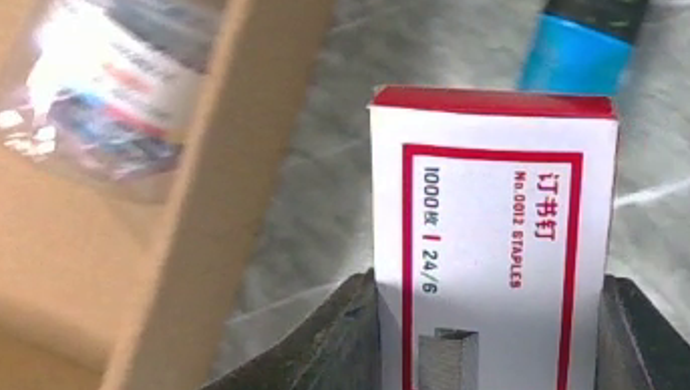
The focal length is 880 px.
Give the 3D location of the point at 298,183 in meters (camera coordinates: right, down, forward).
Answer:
(-0.013, -0.003, 0.277)

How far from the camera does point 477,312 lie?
5.31 inches

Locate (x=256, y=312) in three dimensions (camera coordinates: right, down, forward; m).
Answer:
(-0.026, 0.037, 0.285)

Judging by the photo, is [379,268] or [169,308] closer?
[379,268]

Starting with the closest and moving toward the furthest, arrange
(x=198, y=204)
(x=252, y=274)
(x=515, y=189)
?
1. (x=515, y=189)
2. (x=198, y=204)
3. (x=252, y=274)

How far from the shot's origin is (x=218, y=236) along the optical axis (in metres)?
0.253

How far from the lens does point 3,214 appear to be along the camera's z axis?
30.8 cm

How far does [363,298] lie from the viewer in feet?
0.437

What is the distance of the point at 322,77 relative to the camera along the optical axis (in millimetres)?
272

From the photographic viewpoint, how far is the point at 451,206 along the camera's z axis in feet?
0.428

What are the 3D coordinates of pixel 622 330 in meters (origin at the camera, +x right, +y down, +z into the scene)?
(0.035, 0.017, 0.107)

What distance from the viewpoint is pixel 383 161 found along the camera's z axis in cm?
13.1

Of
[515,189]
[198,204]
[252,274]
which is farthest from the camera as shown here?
[252,274]

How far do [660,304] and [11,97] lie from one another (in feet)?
0.600

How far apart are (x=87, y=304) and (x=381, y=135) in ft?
0.646

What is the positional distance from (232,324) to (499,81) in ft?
0.376

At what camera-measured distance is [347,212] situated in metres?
0.271

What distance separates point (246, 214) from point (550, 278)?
149 mm

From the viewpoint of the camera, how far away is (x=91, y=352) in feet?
0.994

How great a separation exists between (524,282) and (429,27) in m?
0.140

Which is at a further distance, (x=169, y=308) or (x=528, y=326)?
(x=169, y=308)

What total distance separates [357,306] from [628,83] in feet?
0.459

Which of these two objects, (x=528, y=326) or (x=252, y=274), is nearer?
(x=528, y=326)
